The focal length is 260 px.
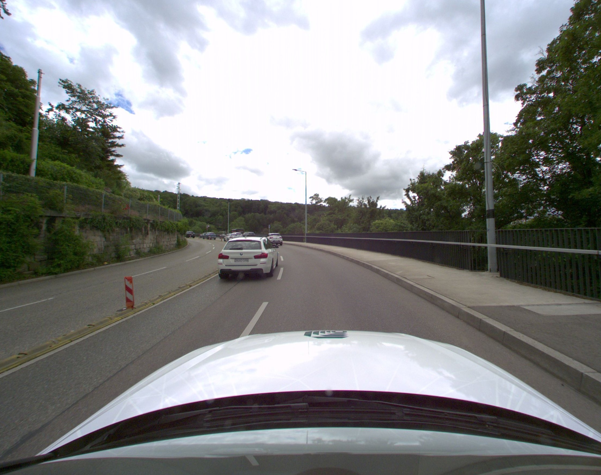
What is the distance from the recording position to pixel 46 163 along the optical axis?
1795cm

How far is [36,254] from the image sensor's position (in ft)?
35.8

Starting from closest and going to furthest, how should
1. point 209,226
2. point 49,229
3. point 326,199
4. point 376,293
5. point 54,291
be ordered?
point 376,293, point 54,291, point 49,229, point 326,199, point 209,226

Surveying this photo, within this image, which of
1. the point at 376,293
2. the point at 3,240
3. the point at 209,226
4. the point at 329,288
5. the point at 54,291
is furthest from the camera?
the point at 209,226

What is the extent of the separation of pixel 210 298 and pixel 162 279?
4.33 meters

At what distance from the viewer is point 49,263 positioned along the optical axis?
11.5 m

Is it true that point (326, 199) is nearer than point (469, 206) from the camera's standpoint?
No

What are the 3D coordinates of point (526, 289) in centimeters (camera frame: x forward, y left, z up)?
(533, -493, -111)

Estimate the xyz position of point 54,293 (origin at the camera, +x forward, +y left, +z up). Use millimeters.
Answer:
(8249, 7033, -1598)

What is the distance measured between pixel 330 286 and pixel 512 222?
10.0 meters

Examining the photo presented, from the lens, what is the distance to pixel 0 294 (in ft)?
28.1

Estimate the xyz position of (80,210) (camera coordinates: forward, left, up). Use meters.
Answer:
(13.50, 10.45, 1.31)

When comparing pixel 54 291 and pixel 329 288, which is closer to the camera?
pixel 329 288

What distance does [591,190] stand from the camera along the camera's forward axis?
21.0 ft

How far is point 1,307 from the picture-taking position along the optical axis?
22.4ft

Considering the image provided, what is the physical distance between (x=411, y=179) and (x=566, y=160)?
10389 mm

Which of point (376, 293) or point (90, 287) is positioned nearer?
point (376, 293)

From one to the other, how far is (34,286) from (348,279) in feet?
34.9

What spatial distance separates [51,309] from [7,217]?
550cm

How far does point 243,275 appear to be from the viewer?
26.4 ft

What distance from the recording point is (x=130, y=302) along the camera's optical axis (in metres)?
6.65

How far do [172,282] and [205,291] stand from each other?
250cm

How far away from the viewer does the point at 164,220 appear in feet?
79.1
